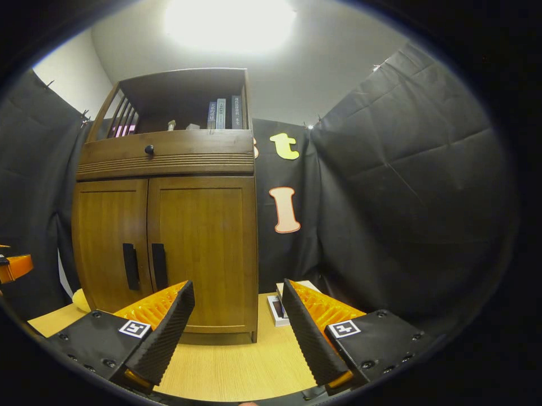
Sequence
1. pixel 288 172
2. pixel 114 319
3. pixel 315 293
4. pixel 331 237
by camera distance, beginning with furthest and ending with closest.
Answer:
pixel 288 172, pixel 331 237, pixel 315 293, pixel 114 319

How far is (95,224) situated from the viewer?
0.314 meters

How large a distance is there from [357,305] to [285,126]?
4.999 ft

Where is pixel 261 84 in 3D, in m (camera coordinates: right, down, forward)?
(-0.029, -1.098, 1.194)

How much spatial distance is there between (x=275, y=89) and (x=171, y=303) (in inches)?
63.59

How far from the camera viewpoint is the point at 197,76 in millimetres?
533

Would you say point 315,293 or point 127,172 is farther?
point 127,172

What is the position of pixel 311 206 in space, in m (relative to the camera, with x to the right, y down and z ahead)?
(0.272, 0.023, 1.196)

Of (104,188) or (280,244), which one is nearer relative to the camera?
(104,188)

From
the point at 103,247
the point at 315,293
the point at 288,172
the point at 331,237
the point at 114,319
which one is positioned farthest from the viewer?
the point at 288,172

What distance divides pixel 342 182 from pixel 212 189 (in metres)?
0.807

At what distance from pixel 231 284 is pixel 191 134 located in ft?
1.540

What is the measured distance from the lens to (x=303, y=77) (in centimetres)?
115.2

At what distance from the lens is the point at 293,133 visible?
137.7cm

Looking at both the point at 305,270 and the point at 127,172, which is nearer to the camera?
the point at 127,172

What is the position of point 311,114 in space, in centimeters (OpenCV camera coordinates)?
(40.6, -91.7, 147.4)

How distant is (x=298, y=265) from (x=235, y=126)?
97.7 cm

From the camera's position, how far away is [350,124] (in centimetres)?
87.2

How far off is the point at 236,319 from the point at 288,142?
51.24 inches

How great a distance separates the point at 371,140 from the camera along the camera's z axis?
732 millimetres

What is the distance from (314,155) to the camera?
1303mm

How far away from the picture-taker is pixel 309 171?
126.1 centimetres

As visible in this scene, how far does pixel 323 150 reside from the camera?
116.7 cm
